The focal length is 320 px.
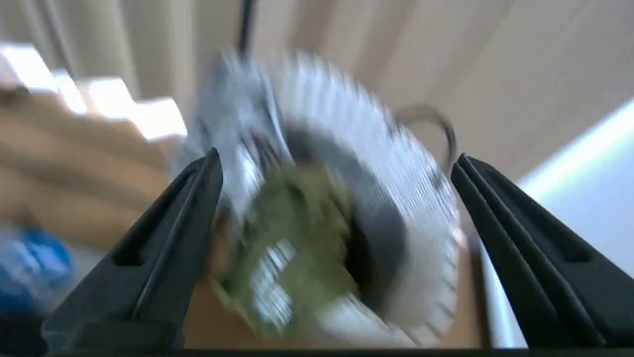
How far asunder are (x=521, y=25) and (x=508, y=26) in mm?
25

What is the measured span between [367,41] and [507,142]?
50.4 centimetres

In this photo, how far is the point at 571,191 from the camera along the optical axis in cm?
74.3

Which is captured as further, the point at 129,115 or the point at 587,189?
the point at 129,115

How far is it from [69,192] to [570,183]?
3.905ft

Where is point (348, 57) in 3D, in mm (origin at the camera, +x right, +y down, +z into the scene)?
(76, -284, 754)

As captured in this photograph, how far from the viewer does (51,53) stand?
2.802ft

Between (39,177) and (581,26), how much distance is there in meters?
1.255

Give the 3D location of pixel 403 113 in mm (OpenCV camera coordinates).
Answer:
(233, -171, 854)

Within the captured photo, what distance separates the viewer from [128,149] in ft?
2.873

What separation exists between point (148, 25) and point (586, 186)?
1067 mm

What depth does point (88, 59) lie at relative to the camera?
83.7cm

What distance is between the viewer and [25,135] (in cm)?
82.0

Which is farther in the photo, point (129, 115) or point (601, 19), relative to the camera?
point (129, 115)

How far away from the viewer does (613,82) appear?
70.7 centimetres

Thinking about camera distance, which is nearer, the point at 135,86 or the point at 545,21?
the point at 545,21

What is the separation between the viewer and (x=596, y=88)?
72.4 cm

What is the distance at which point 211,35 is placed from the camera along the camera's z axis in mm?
766

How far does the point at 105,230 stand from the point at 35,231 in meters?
0.135

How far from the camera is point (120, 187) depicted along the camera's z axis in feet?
2.640

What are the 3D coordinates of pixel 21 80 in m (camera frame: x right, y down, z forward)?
(-0.840, -0.277, 0.904)
